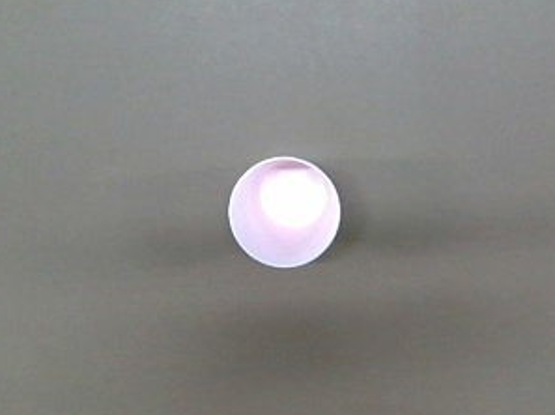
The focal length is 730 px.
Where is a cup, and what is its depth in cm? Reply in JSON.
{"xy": [284, 210], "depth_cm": 53.4}
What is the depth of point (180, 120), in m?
0.57
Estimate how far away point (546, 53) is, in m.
0.56
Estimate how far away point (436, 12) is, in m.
0.56
